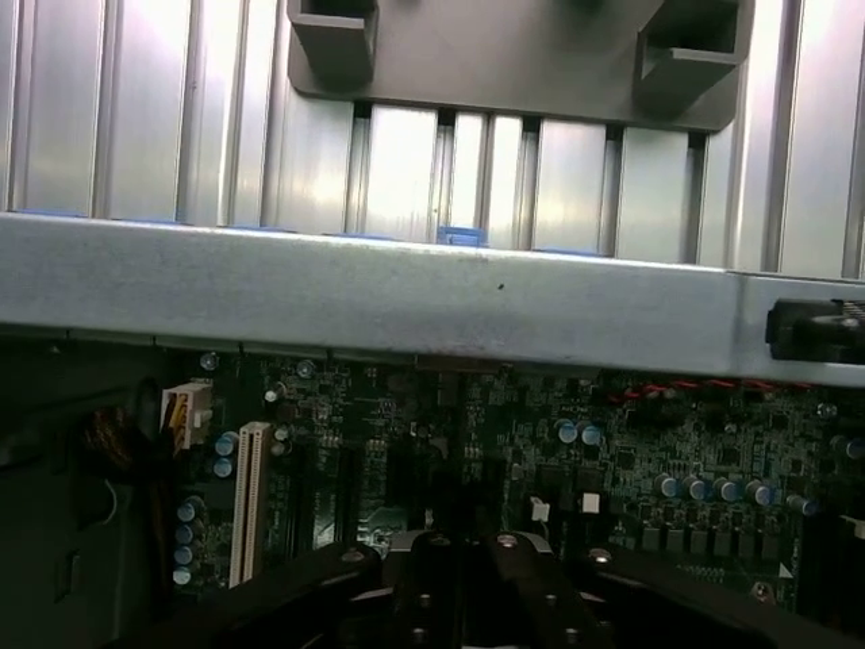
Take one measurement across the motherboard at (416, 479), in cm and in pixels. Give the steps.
Real size ≈ 28.8 cm
Opposite edges: (178, 476), (833, 486)
Size in the image = √((833 - 178)² + (486 - 476)²) = 655 px
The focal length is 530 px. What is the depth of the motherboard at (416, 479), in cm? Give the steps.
Depth = focal length · real size / size in the image = 530 · 28.8 / 655 = 23.3 cm
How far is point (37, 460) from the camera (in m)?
0.154
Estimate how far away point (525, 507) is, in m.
0.229
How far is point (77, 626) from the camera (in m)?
0.181
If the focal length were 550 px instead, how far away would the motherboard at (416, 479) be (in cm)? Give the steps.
Depth = focal length · real size / size in the image = 550 · 28.8 / 655 = 24.2 cm
